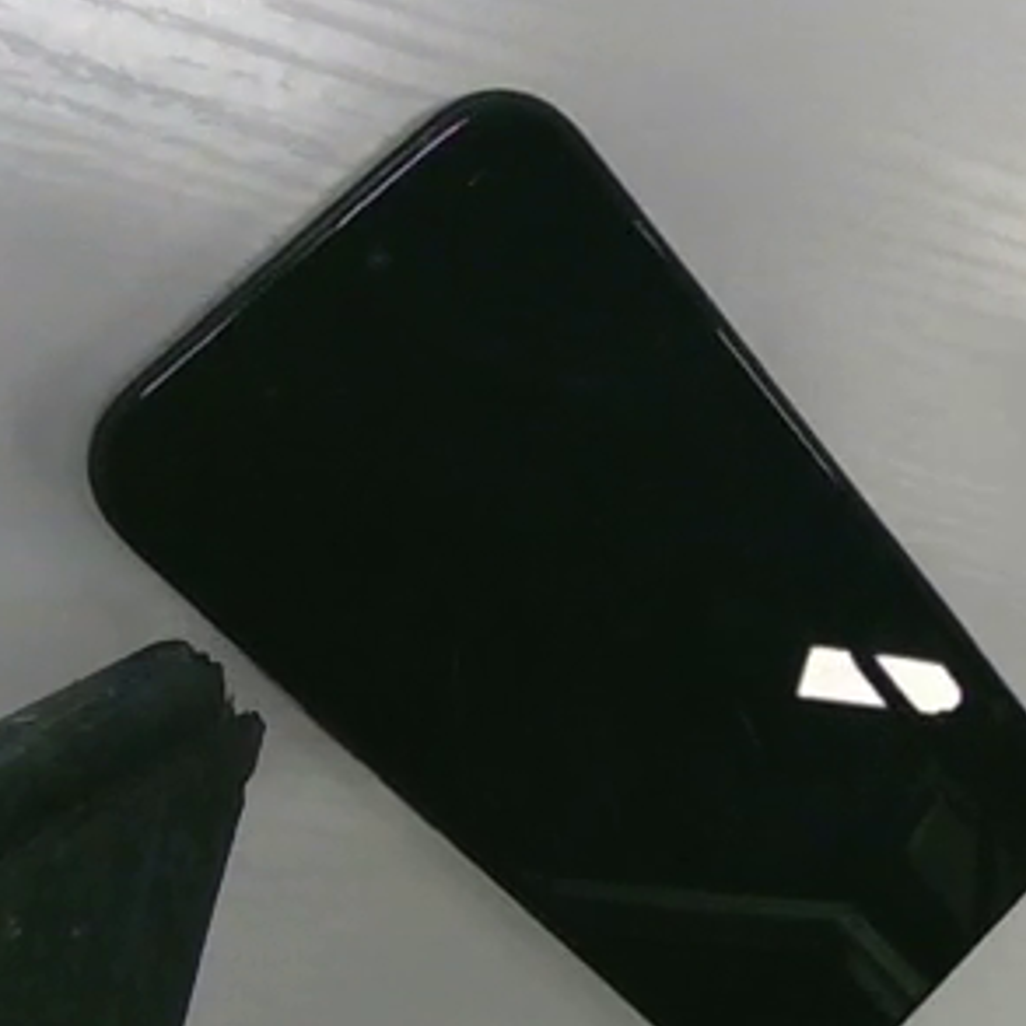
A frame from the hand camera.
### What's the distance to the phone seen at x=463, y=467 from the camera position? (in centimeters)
Close to 18.9 centimeters.

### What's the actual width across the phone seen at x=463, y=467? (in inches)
Close to 2.8 inches.

